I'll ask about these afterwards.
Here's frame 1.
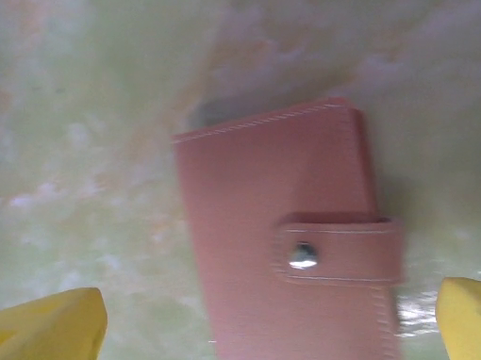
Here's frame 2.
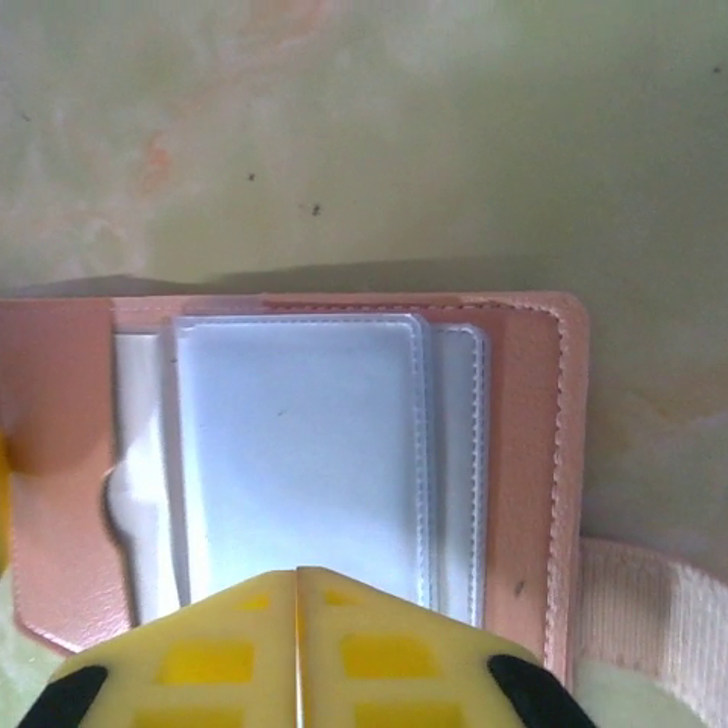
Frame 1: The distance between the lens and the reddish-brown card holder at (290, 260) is 5.2 in.
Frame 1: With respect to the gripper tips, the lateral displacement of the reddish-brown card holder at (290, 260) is 0.3 in to the right.
